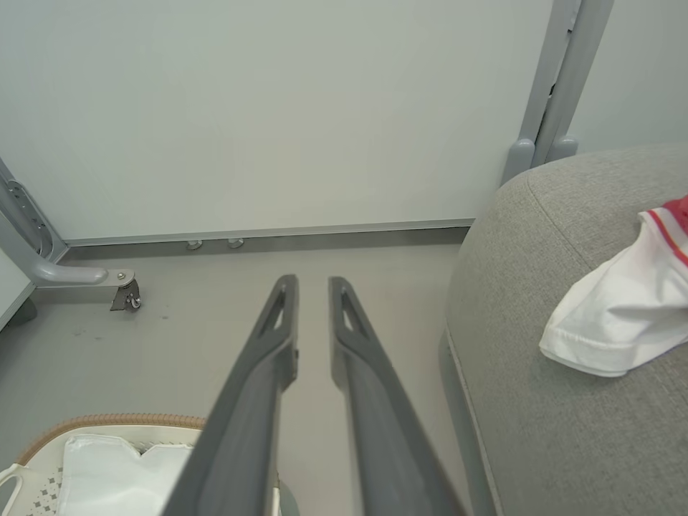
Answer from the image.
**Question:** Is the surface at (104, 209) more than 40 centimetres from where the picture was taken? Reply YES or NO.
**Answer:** YES.

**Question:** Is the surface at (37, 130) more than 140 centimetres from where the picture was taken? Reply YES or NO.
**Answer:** NO.

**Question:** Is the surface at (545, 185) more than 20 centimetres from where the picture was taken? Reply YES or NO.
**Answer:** YES.

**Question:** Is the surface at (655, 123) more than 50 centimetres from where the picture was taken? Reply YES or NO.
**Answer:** YES.

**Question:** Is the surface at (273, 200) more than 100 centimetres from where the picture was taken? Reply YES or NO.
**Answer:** NO.

